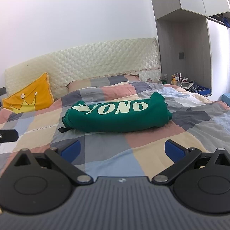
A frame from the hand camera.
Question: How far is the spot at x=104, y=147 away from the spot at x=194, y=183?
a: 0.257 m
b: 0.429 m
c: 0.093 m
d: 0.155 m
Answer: b

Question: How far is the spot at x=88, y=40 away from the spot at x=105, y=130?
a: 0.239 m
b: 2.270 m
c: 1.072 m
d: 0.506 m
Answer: c

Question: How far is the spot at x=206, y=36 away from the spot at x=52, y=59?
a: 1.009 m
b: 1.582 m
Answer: b

